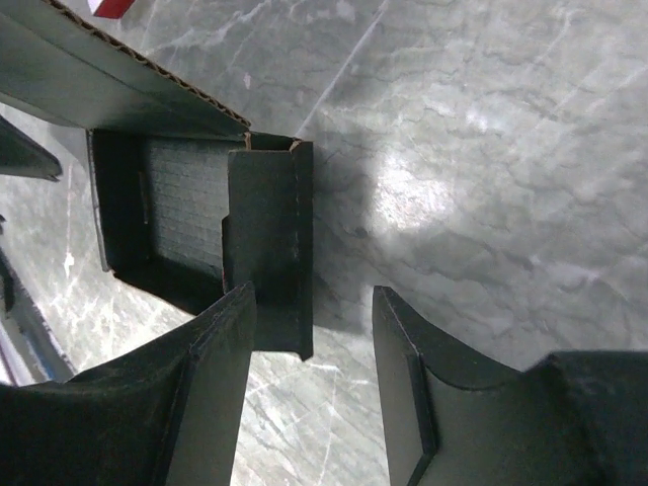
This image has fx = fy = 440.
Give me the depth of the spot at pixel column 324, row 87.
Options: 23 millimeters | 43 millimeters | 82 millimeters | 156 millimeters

156 millimeters

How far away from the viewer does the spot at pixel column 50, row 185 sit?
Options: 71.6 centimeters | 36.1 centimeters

36.1 centimeters

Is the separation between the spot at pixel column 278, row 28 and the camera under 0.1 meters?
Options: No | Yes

No

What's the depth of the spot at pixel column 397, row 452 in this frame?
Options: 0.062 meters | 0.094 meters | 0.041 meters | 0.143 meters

0.094 meters

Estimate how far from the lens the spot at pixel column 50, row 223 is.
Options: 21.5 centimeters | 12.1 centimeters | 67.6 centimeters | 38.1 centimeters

38.1 centimeters

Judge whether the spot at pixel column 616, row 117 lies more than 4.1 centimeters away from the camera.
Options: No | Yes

Yes

